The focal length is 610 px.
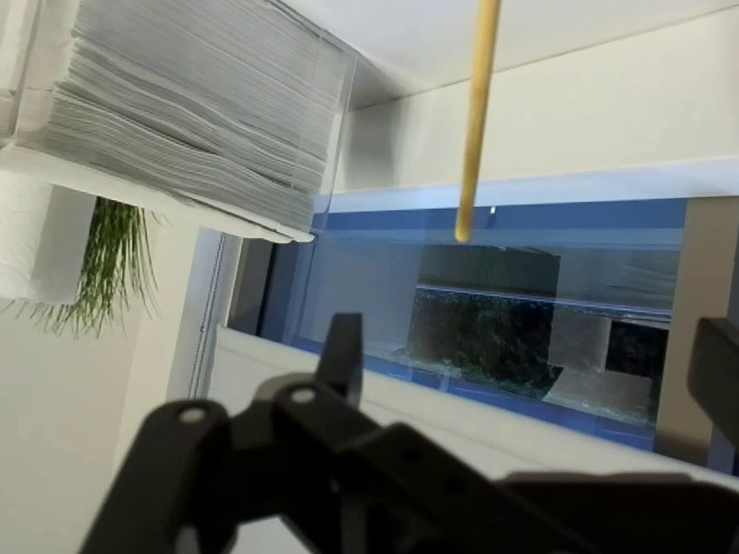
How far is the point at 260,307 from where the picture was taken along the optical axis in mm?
1220

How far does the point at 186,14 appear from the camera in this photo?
45.6 cm

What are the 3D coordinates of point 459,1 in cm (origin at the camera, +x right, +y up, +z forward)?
(6.7, 20.6, 45.1)

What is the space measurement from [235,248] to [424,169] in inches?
25.30

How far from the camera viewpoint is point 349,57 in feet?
1.908

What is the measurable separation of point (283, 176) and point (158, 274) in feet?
2.558

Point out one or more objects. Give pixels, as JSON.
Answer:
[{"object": "wooden stirrer", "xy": [482, 93]}]

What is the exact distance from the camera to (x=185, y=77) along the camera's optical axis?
18.16 inches

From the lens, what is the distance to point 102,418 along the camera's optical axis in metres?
1.290

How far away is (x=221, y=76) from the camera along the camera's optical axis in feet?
1.588

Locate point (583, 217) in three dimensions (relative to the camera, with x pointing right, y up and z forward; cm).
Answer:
(24.9, 6.9, 69.9)

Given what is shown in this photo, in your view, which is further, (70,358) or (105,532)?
(70,358)

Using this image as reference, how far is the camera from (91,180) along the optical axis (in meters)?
0.448

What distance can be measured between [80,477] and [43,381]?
214 mm

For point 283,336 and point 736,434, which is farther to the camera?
point 283,336

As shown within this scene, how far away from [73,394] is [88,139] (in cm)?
98.5

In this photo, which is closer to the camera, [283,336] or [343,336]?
[343,336]

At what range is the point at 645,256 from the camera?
758mm
